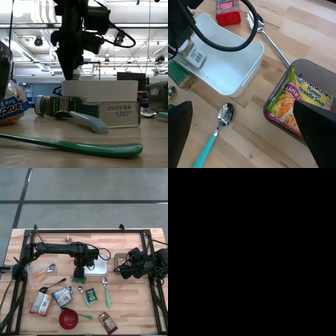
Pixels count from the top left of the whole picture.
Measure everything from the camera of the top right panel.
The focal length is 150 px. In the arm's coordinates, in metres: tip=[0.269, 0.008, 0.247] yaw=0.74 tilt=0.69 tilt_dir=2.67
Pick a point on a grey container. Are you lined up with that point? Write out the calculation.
Grey container: pixel (326, 79)
Where the gripper would land if lowered straight down: (266, 120)
Gap right in the picture: about 0.111 m
Gap up in the picture: about 0.072 m
Picture right, in the arm's axes = (cos(yaw), sin(yaw)) = (cos(0.74), sin(0.74)) = (0.738, 0.674)
Picture up, in the arm's axes = (-sin(yaw), cos(yaw)) = (-0.674, 0.738)
Move = gap right * picture right + gap up * picture up = 0.111 * (0.738, 0.674) + 0.072 * (-0.674, 0.738) = (0.033, 0.128) m
Target = tip + move = (0.269, 0.008) + (0.033, 0.128) = (0.302, 0.136) m
Length of the move = sqrt(0.033^2 + 0.128^2) = 0.132 m
Lined up (within 0.02 m)? 0.132 >= 0.02, so no
